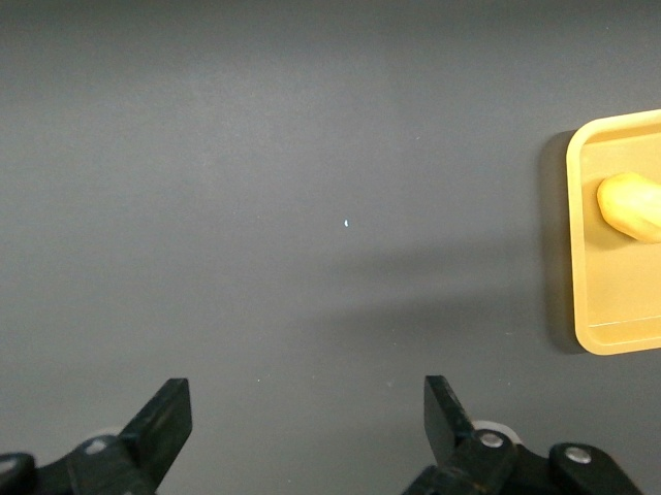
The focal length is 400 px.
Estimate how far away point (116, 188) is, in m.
0.45
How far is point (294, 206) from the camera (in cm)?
45.0
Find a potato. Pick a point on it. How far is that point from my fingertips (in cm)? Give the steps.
Where the fingertips would meet: pixel (308, 403), depth ≈ 16.4 cm
Potato: pixel (630, 204), depth ≈ 40.1 cm
Ahead = object depth - fingertip depth = 40.1 - 16.4 = 23.7 cm
Right of the fingertips ≈ 31.0 cm
Down from the fingertips ≈ -11.0 cm
Distance = √(ahead² + right² + down²) = √(23.7² + 31.0² + (-11.0)²) = 40.5 cm
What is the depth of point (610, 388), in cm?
48.8
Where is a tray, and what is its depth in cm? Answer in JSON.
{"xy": [583, 237], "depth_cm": 43.1}
